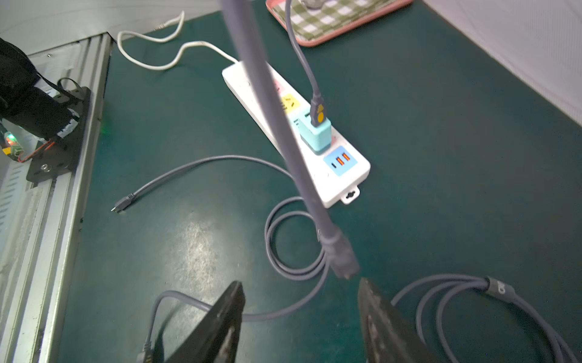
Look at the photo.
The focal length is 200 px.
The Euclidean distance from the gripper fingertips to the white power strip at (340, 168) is 19.1 cm.
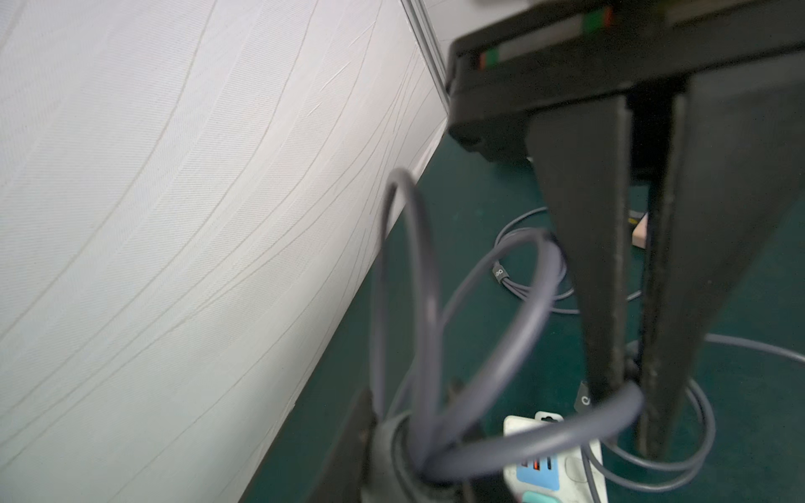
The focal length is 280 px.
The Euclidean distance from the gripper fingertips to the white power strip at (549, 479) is 23.4 cm.
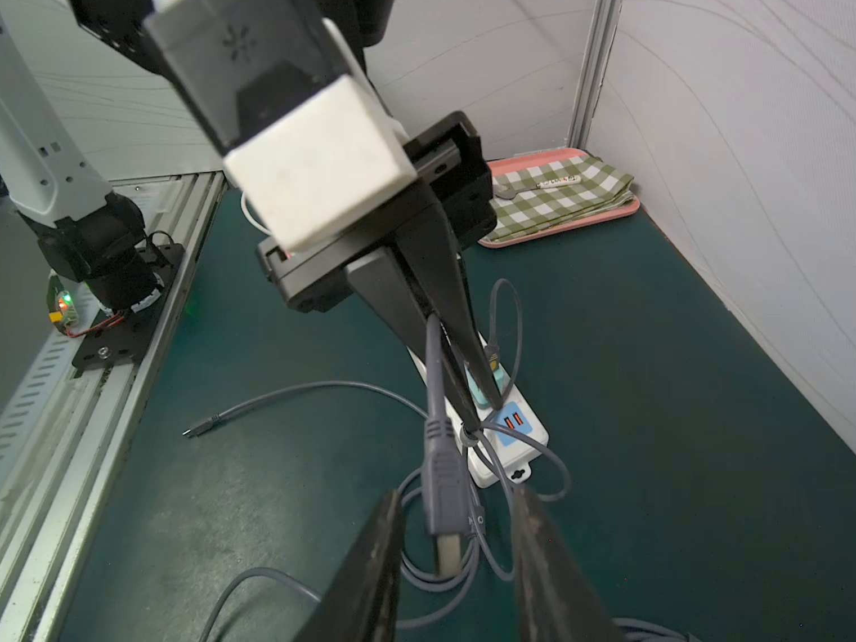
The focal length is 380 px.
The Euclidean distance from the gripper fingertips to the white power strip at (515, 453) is 29.0 cm.
